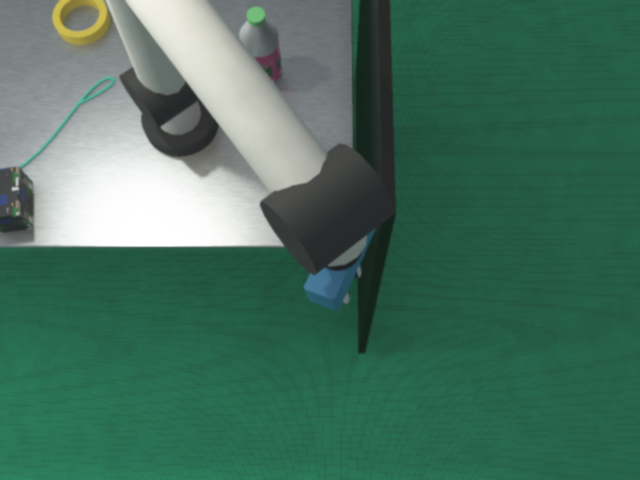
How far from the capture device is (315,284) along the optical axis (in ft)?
3.121

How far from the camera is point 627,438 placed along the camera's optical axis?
2.090 metres

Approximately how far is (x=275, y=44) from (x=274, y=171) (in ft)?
1.760

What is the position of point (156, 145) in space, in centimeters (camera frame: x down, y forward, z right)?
(-16.8, 135.5, -29.0)

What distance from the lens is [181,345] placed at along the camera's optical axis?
2.193 meters

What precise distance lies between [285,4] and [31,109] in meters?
0.518

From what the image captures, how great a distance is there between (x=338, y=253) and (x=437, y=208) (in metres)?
1.517

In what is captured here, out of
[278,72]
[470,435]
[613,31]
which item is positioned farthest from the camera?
[613,31]

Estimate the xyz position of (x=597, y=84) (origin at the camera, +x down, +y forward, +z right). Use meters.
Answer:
(-0.499, 2.453, 0.891)

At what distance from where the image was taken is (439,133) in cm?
240.4

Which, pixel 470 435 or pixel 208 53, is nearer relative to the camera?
pixel 208 53

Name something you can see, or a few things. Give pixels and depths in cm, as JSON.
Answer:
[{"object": "bottle", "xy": [263, 43], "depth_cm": 129.2}]

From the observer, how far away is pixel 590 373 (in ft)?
7.054

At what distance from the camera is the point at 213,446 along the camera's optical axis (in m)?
2.099

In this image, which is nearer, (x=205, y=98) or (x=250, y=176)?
(x=205, y=98)

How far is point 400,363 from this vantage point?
216.7 centimetres

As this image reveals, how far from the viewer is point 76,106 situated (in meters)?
1.409

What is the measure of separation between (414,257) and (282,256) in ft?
1.288
